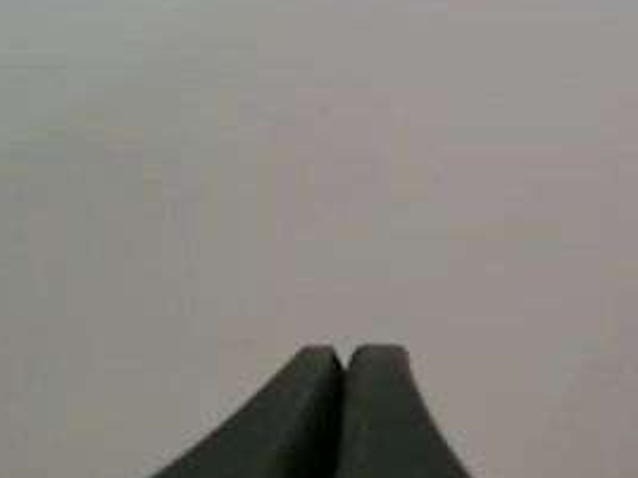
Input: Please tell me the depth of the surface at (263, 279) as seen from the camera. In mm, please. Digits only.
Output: 422
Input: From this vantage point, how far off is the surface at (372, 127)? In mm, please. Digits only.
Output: 395
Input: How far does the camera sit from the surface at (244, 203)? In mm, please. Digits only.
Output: 404
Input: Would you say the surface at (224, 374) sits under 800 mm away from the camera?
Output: Yes
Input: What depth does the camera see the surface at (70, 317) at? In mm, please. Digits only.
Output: 418
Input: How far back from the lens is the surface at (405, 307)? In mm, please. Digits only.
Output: 437
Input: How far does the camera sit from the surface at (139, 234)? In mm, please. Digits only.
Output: 405
